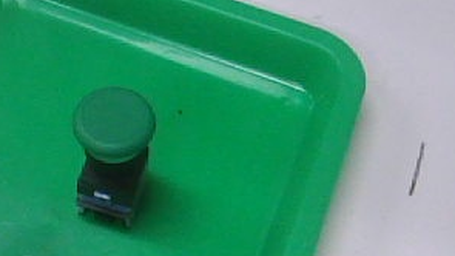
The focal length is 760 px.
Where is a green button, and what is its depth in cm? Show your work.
Position in the image: (114, 117)
Edge pixels: (74, 124), (155, 124)
Apparent size = 155 − 74 = 81 px
Actual size ≈ 3.6 cm
Distance = focal length × actual size ÷ apparent size = 760 × 3.6 ÷ 81 = 33.8 cm
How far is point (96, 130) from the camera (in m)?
0.337
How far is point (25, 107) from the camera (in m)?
0.437
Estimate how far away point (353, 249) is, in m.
0.402
